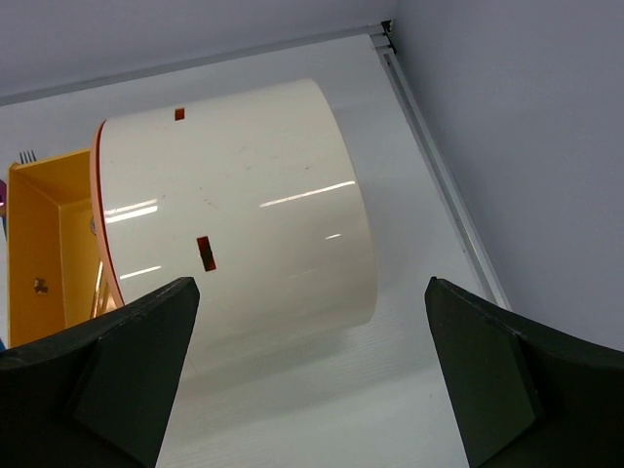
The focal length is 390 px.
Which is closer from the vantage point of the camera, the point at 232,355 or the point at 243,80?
the point at 232,355

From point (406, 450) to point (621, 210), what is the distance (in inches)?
12.24

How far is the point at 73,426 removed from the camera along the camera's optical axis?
0.243 feet

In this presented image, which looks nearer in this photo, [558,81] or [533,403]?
[533,403]

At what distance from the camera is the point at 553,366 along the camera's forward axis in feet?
0.23

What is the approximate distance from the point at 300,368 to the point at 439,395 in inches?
6.17

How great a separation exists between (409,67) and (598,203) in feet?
1.23

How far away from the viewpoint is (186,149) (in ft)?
0.84

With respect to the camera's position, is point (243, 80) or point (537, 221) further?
point (243, 80)

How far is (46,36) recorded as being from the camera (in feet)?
1.79

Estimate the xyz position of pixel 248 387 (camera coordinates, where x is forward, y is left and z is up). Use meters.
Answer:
(0.429, 0.068, -0.174)

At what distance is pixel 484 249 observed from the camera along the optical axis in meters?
0.52

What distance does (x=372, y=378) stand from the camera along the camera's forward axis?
0.43 m

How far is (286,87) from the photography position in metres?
0.29

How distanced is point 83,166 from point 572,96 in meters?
0.47

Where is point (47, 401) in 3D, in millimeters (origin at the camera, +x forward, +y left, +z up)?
(67, 46, -30)

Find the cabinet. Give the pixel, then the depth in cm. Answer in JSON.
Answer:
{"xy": [244, 195], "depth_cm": 24.4}

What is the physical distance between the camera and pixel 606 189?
0.34m
